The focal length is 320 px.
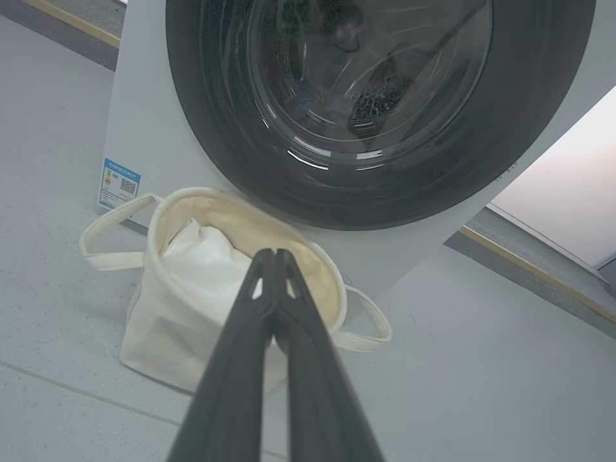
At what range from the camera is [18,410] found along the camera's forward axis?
0.36 m

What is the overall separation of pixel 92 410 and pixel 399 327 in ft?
2.25

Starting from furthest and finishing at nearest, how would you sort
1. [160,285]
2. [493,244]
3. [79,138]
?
[493,244]
[79,138]
[160,285]

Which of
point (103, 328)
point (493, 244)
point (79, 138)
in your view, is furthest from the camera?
point (493, 244)

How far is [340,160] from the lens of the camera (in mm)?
510

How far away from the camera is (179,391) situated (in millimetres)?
471

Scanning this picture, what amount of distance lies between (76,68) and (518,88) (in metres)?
1.27

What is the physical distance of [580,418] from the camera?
95.7 centimetres

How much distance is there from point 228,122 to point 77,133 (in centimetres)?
60.9

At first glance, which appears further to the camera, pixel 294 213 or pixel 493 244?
pixel 493 244

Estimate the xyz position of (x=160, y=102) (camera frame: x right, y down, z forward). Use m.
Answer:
(-0.225, -0.196, 0.455)

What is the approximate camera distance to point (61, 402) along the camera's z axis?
390mm

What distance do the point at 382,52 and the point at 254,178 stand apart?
0.25 metres

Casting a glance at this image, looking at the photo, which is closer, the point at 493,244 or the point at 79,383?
the point at 79,383

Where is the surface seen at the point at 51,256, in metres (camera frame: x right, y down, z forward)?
(-0.453, 0.046, 0.515)

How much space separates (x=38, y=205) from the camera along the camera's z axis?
574 mm

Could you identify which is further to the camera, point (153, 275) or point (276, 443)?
point (276, 443)

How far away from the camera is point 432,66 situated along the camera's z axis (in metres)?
0.42

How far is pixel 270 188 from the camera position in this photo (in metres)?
0.49

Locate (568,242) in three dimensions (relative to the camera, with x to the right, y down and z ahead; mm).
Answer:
(1451, 66, 1844)

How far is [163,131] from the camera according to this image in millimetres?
485

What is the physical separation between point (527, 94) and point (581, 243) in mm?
1939

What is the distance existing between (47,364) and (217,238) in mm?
306
